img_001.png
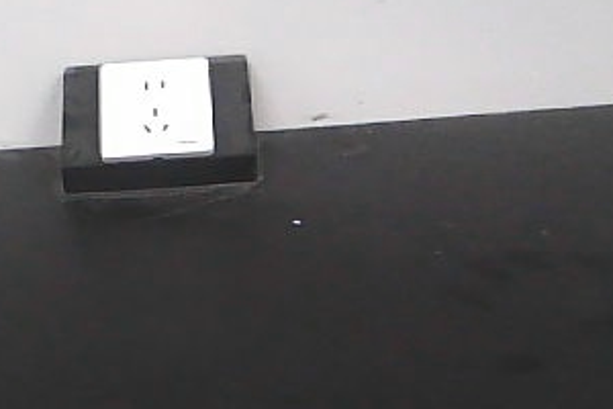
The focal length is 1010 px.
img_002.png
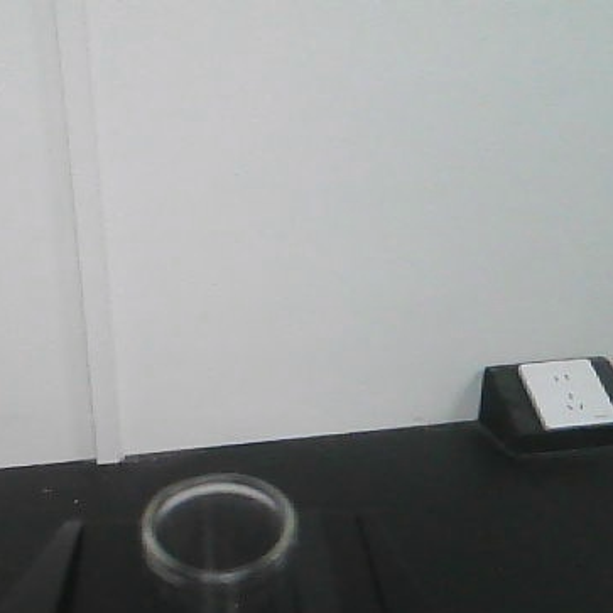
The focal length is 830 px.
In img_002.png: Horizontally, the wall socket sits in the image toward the right.
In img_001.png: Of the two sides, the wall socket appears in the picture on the left.
